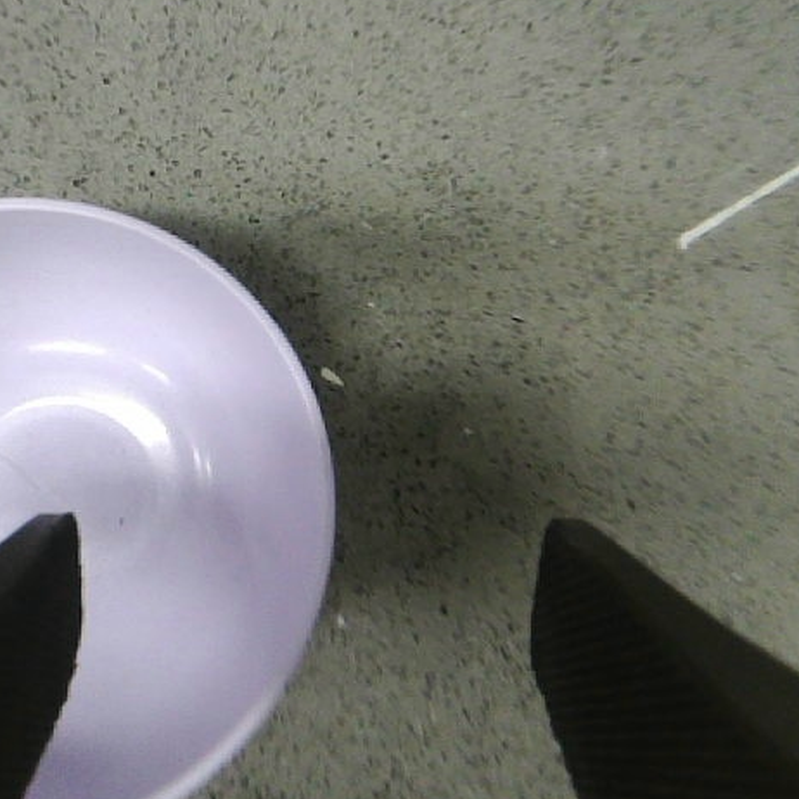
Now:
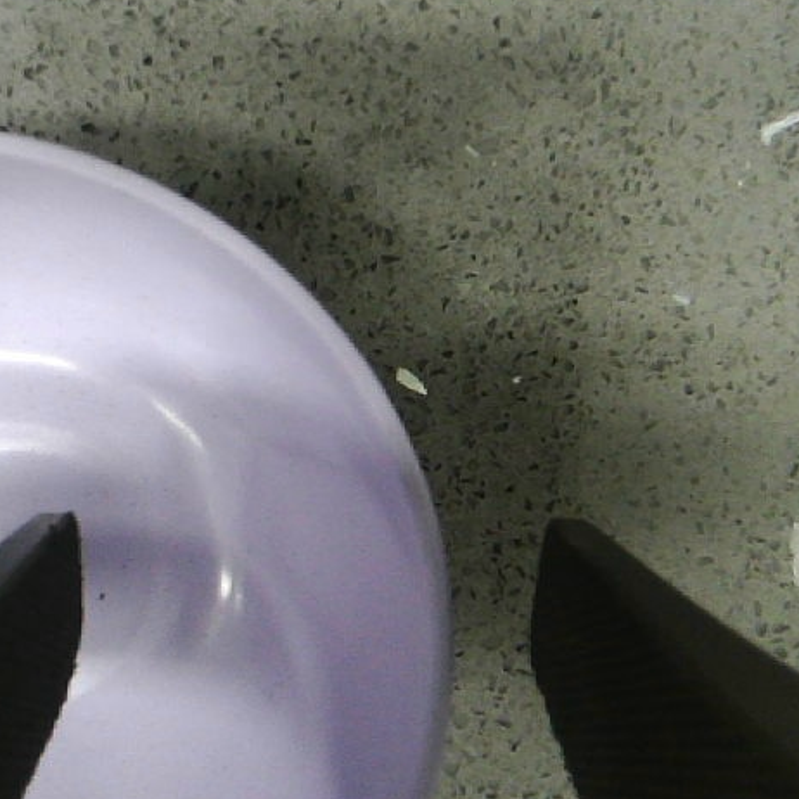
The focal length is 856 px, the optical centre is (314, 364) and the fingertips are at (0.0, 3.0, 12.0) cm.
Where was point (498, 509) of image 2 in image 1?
[397, 465]
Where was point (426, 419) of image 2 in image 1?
[343, 402]
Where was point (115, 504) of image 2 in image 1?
[129, 458]
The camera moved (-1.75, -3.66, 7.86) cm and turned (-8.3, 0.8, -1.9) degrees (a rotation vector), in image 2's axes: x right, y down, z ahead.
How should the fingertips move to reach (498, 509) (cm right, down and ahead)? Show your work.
Same point in image 1: (397, 465)
Lens distortion: small
Without the rotation = (397, 465) rotated by (8.3, -0.8, 1.9) degrees = (383, 343)
Disparity in y = 343 − 509 = -166 px
Pixels from centre = 343 − 364 = -21 px
Depth = (focal length × move down − pixels from centre × move ahead) / disparity = (856 × (-3.66) − (-21) × 7.86) / (-166) = (-3132.96 − (-165.06)) / (-166) = -2967.9 / (-166) = 17.9 cm
Right of the camera = (x − centre x) × depth / focal length = (498 − 314) × 17.9 / 856 = 3.8 cm
Down from the camera = (y − centre y) × depth / focal length = (509 − 364) × 17.9 / 856 = 3.0 cm
Offset = (right, down, depth) − fingertips = (3.8, 3.0, 17.9) − (0.0, 3.0, 12.0) = (3.8, 0.0, 5.9) cm
Would closing now pinch that exact spot? no
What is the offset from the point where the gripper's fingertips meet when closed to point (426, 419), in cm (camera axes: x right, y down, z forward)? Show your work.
Same point in image 1: (343, 402)
Lens distortion: small
Without the rotation = (343, 402) rotated by (8.3, -0.8, 1.9) degrees = (332, 278)
Disparity in y = 278 − 419 = -141 px
Pixels from centre = 278 − 364 = -86 px
Depth = (focal length × move down − pixels from centre × move ahead) / disparity = (856 × (-3.66) − (-86) × 7.86) / (-141) = (-3132.96 − (-675.96)) / (-141) = -2457 / (-141) = 17.4 cm
Right of the camera = (x − centre x) × depth / focal length = (426 − 314) × 17.4 / 856 = 2.3 cm
Down from the camera = (y − centre y) × depth / focal length = (419 − 364) × 17.4 / 856 = 1.1 cm
Offset = (right, down, depth) − fingertips = (2.3, 1.1, 17.4) − (0.0, 3.0, 12.0) = (2.3, -1.9, 5.4) cm
Would closing now pinch that exact spot? no
